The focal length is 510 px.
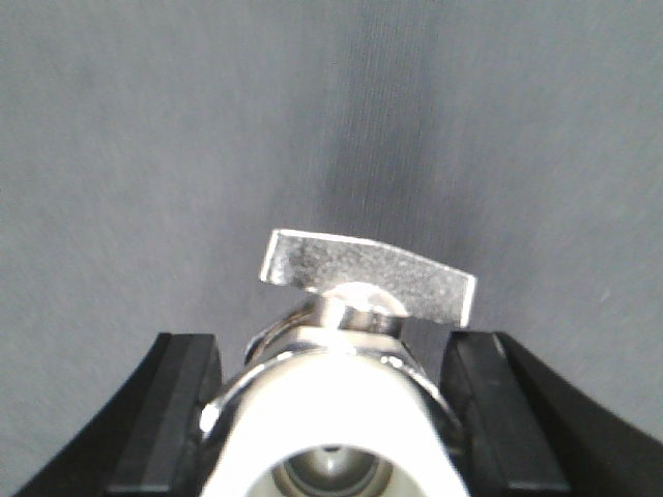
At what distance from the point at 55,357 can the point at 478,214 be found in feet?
0.815

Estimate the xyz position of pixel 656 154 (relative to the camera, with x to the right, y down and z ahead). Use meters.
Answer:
(0.187, -0.044, 0.297)

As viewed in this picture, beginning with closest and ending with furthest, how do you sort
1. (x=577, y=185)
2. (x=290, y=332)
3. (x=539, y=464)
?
(x=539, y=464) < (x=290, y=332) < (x=577, y=185)

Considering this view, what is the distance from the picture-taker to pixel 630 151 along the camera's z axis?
0.298m

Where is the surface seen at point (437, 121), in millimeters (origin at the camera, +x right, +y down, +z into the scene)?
(63, -65, 304)

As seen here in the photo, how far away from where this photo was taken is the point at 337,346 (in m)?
0.104

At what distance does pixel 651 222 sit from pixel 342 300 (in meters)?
0.250

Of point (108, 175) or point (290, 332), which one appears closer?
point (290, 332)

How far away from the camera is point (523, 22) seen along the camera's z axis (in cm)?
31.4

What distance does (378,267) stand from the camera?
4.55 inches

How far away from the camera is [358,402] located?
8.8 cm

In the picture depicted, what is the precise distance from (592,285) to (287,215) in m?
0.174

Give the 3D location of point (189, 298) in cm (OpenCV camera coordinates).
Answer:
(-8.0, 3.8, 28.9)

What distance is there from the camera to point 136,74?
31.7 centimetres

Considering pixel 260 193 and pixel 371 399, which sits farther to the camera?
pixel 260 193

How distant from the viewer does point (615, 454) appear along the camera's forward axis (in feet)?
0.235

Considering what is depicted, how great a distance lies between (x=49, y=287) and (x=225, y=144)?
128 mm

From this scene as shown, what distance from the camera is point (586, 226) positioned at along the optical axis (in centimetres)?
29.0

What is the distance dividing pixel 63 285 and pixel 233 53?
0.169 metres

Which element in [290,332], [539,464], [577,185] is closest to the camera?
[539,464]

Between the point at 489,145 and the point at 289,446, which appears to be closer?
the point at 289,446

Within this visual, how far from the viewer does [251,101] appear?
12.26 inches

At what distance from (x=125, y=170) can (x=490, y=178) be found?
0.214 metres
